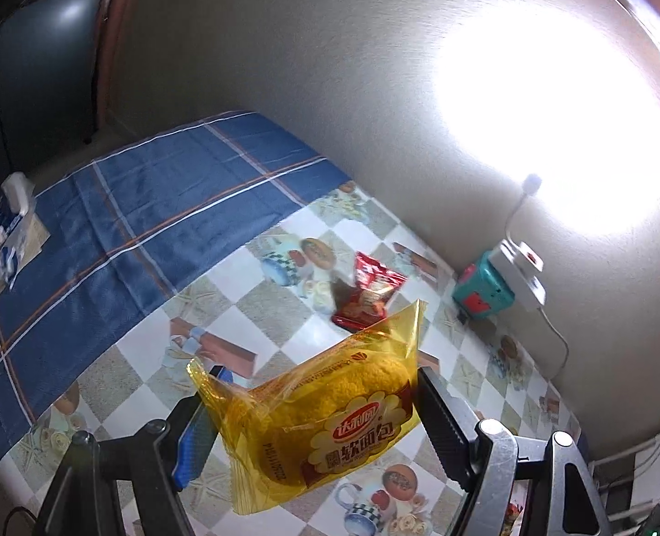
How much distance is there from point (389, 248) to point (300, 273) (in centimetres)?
17.1

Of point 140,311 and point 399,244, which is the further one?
point 399,244

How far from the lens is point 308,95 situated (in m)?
0.466

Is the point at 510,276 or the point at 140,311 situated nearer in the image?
the point at 140,311

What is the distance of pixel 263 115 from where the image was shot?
0.539 m

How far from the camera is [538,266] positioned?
340 millimetres

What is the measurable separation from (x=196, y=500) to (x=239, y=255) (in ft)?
0.874

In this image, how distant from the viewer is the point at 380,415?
8.9cm

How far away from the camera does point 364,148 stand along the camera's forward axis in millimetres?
473

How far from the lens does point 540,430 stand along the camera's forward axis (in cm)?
36.5

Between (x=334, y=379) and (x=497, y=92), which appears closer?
(x=334, y=379)

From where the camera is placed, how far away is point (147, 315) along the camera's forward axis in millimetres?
234

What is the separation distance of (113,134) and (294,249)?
1278 millimetres

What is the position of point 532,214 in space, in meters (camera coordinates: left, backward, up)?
(-0.322, -0.359, 0.094)

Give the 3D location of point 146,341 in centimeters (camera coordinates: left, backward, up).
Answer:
(17.5, -22.0, -6.7)

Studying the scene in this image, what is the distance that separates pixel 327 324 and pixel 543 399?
0.497 meters

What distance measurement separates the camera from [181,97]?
2.054 ft
